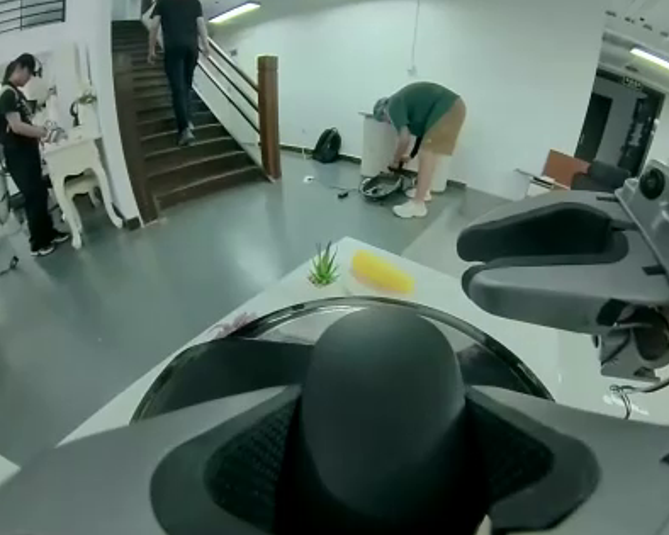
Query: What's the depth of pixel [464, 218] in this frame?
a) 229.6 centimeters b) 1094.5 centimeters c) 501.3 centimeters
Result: a)
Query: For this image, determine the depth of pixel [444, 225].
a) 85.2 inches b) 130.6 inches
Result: a)
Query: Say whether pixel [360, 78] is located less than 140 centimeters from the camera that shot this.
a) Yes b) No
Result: b)
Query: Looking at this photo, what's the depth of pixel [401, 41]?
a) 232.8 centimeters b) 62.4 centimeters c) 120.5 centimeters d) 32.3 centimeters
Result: a)
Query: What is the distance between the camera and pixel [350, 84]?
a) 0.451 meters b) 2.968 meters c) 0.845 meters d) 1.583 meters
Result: b)
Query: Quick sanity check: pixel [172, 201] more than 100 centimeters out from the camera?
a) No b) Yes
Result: b)
